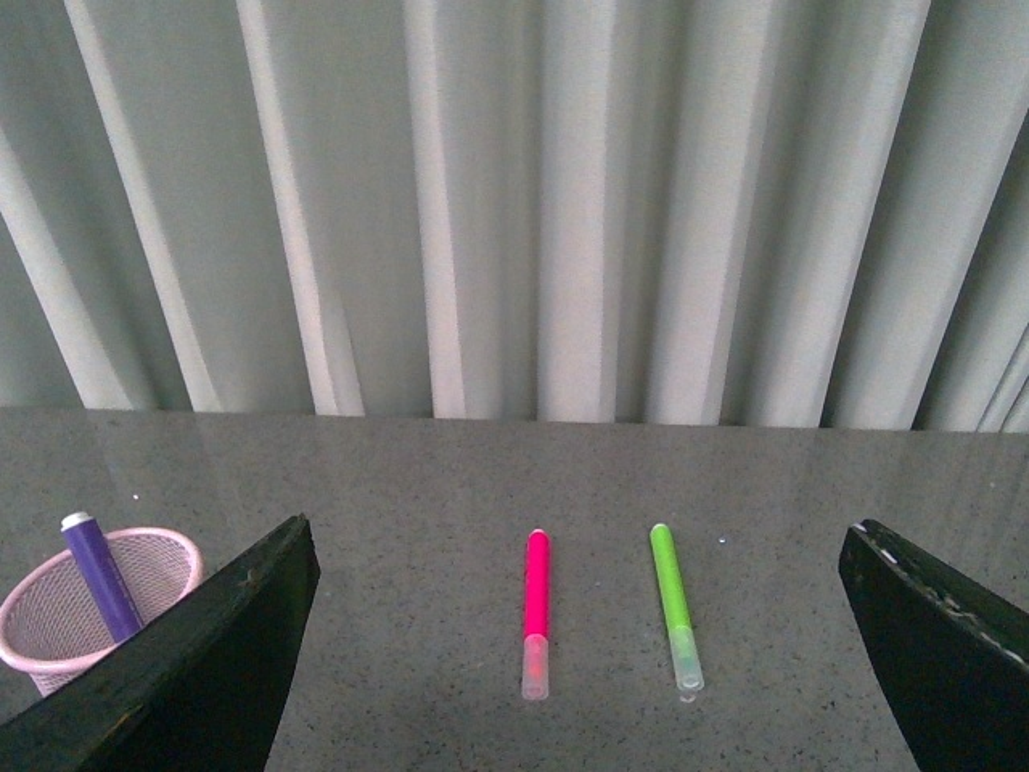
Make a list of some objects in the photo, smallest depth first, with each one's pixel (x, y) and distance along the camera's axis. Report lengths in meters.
- pink basket: [52, 629], 0.332 m
- purple marker: [82, 534], 0.338 m
- green marker: [687, 669], 0.378 m
- pink marker: [536, 589], 0.430 m

